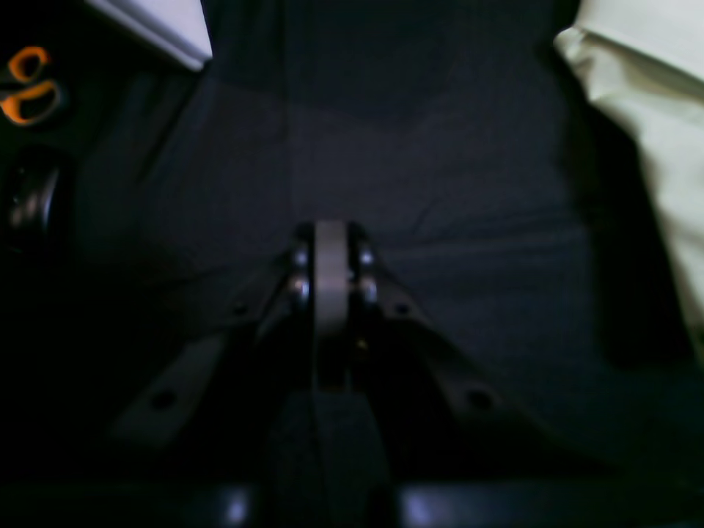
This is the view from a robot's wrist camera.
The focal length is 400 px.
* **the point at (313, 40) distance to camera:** 279 millimeters
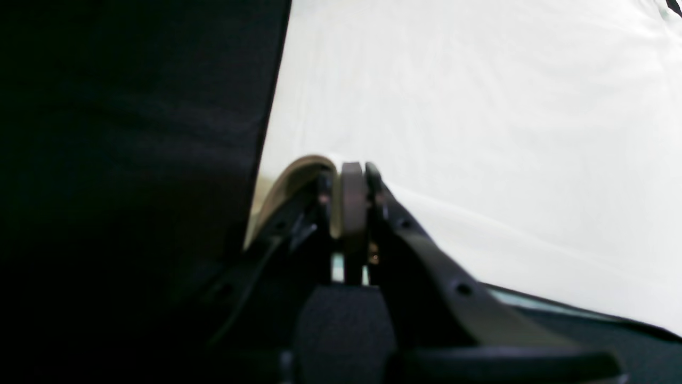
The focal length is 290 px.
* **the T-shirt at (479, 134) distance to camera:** 209 millimeters
